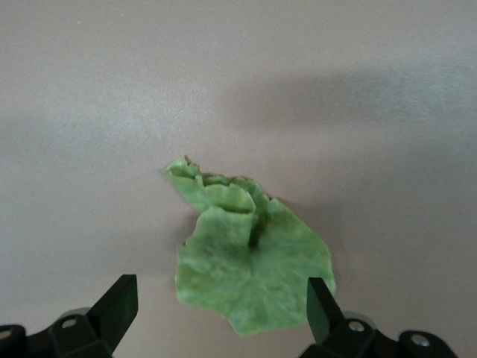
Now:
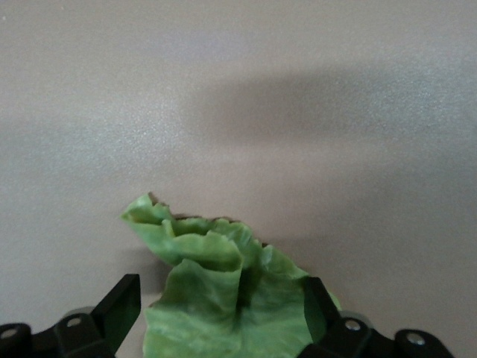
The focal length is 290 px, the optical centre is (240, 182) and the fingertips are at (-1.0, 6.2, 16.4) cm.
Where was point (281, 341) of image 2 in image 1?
[281, 274]
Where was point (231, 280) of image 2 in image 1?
[245, 222]
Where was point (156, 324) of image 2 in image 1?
[186, 259]
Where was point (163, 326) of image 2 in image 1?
[191, 260]
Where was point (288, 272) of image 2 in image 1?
[288, 219]
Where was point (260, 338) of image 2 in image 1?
[265, 270]
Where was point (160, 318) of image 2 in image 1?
[189, 253]
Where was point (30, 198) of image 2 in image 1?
[91, 160]
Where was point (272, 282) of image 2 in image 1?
[277, 226]
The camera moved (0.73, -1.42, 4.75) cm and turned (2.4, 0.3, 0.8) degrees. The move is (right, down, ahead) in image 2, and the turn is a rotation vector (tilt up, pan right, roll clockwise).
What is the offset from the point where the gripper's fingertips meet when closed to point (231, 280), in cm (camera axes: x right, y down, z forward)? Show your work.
In image 1: (245, 222)
Lens distortion: small
Without the rotation = (245, 222) rotated by (-2.4, -0.3, -0.8) degrees = (244, 234)
Shift in y = 234 - 280 = -46 px
Pixels from centre = 234 - 182 = 52 px
Depth = (focal length * move down - pixels from centre * move ahead) / shift = (290 * (-1.42) - 52 * 4.75) / (-46) = (-411.8 - 247) / (-46) = -658.8 / (-46) = 14.3 cm
Right of the camera = (x - centre x) * depth / focal length = (231 - 240) * 14.3 / 290 = -0.4 cm
Down from the camera = (y - centre y) * depth / focal length = (280 - 182) * 14.3 / 290 = 4.8 cm
Offset = (right, down, depth) - fingertips = (-0.4, 4.8, 14.3) - (-1.0, 6.2, 16.4) = (0.6, -1.4, -2.1) cm
Would closing now pinch that exact spot? maybe
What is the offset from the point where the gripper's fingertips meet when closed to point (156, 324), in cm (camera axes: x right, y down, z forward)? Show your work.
In image 1: (186, 259)
Lens distortion: small
Without the rotation = (186, 259) rotated by (-2.4, -0.3, -0.8) degrees = (185, 273)
Shift in y = 273 - 324 = -51 px
Pixels from centre = 273 - 182 = 91 px
Depth = (focal length * move down - pixels from centre * move ahead) / shift = (290 * (-1.42) - 91 * 4.75) / (-51) = (-411.8 - 432.25) / (-51) = -844.05 / (-51) = 16.6 cm
Right of the camera = (x - centre x) * depth / focal length = (156 - 240) * 16.6 / 290 = -4.8 cm
Down from the camera = (y - centre y) * depth / focal length = (324 - 182) * 16.6 / 290 = 8.1 cm
Offset = (right, down, depth) - fingertips = (-4.8, 8.1, 16.6) - (-1.0, 6.2, 16.4) = (-3.8, 1.9, 0.2) cm
Would closing now pinch that exact spot? no
